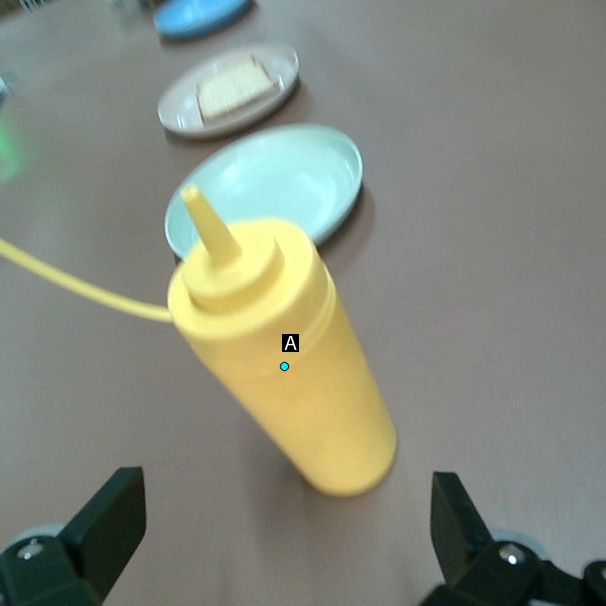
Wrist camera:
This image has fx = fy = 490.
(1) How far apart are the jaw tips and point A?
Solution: Around 4.2 centimeters
